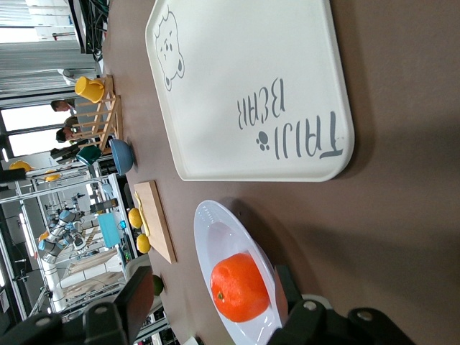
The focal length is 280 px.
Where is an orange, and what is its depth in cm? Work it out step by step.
Location: (240, 295)
Endpoints: (225, 259), (249, 319)
Size in the image = sqrt((249 - 225)^2 + (319 - 259)^2) = 65 px
Actual size ≈ 7.1 cm
Distance from the camera = focal length * actual size / size in the image = 280 * 7.1 / 65 = 30.6 cm
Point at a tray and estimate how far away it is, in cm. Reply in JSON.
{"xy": [248, 75], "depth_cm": 26.4}
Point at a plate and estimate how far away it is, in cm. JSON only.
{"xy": [221, 236], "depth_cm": 38.8}
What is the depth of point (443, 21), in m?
0.13
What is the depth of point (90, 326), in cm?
10.0
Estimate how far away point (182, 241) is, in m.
0.67
